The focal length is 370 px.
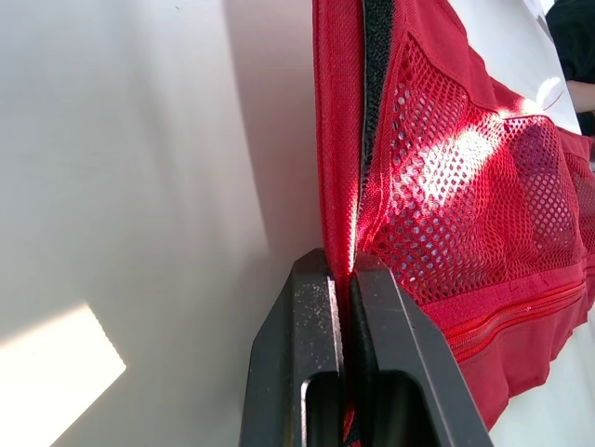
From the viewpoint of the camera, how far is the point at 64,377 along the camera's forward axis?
0.224ft

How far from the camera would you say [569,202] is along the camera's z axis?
19.0cm

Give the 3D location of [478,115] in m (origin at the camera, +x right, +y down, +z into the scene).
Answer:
(0.079, -0.048, 0.159)

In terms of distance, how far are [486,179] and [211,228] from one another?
0.118 metres

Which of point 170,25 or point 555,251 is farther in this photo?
point 555,251

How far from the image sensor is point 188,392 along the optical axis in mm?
79

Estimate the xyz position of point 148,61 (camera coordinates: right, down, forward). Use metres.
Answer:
(-0.037, -0.040, 0.088)

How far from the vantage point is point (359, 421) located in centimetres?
6.6

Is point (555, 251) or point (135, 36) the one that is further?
point (555, 251)

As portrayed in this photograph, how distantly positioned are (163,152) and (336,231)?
0.045m

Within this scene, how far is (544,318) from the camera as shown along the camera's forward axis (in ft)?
0.533

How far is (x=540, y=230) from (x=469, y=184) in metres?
0.065

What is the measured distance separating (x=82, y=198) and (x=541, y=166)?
0.201m

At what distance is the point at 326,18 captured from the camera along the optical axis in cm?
8.2

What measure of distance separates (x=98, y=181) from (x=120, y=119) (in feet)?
0.051

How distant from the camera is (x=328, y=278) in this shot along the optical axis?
0.072 metres

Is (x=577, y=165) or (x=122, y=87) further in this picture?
(x=577, y=165)

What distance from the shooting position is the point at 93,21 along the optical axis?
0.266ft

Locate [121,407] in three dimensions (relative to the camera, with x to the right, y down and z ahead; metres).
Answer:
(-0.036, 0.036, 0.072)

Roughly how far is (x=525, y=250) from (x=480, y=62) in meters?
0.097

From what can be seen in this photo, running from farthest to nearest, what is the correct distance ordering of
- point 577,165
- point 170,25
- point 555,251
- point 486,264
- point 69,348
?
point 577,165, point 555,251, point 486,264, point 170,25, point 69,348

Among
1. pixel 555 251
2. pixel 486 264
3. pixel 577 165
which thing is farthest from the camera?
pixel 577 165

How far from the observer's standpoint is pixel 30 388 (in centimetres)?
6.5
